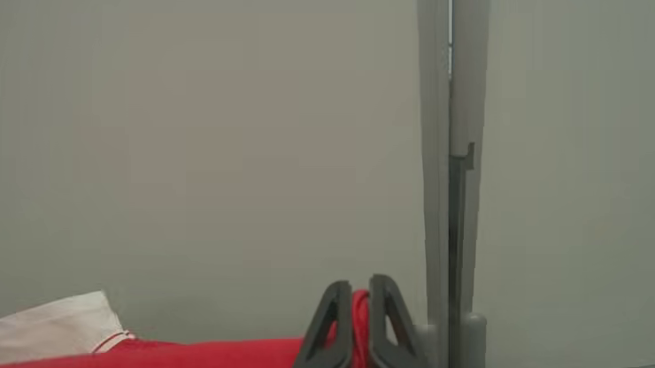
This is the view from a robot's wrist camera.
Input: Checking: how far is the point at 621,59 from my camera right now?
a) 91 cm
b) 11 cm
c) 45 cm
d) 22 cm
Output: c) 45 cm
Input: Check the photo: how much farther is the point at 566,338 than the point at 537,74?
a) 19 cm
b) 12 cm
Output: b) 12 cm
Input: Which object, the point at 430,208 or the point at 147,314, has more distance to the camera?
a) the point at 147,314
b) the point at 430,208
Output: a) the point at 147,314
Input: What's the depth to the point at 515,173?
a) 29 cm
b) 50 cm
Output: b) 50 cm
